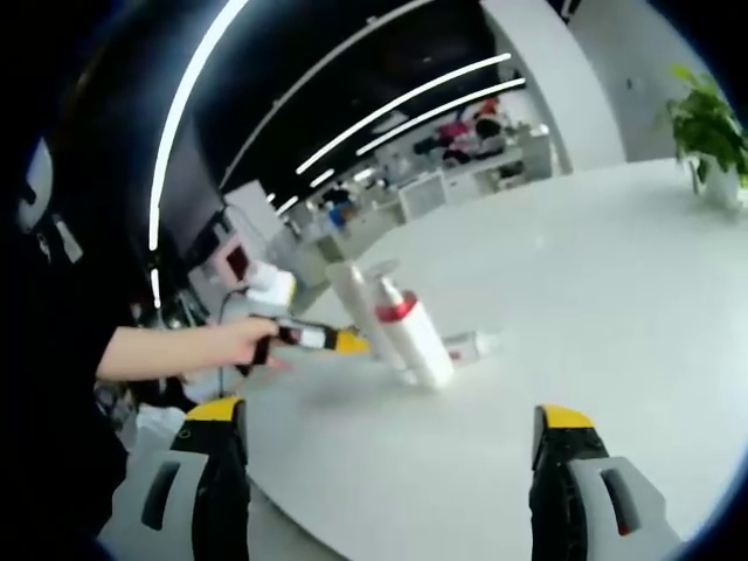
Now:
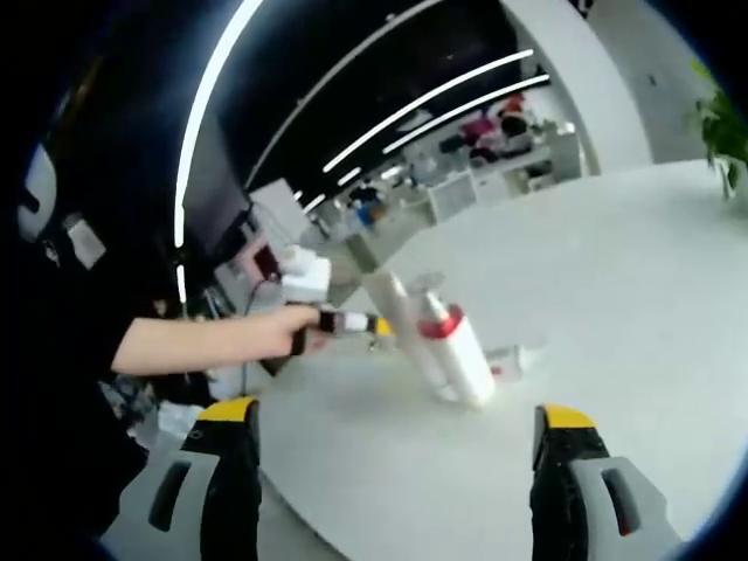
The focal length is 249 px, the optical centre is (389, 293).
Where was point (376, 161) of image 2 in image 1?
[350, 163]
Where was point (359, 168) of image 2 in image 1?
[332, 170]
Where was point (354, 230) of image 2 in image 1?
[326, 232]
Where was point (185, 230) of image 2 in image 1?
[159, 232]
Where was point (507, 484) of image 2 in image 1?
[470, 463]
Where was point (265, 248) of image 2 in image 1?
[238, 249]
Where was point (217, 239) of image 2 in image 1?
[191, 240]
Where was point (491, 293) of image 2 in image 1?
[453, 287]
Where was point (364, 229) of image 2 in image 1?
[335, 230]
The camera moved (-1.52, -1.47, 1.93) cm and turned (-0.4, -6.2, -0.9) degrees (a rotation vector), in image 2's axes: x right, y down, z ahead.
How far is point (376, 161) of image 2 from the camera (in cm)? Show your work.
Same point in image 1: (350, 163)
Lens distortion: too large to triangulate
Depth by eye ≈ 433.0 cm
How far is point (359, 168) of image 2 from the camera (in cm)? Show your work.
Same point in image 1: (332, 170)
Lens distortion: too large to triangulate
Depth by eye ≈ 446.7 cm
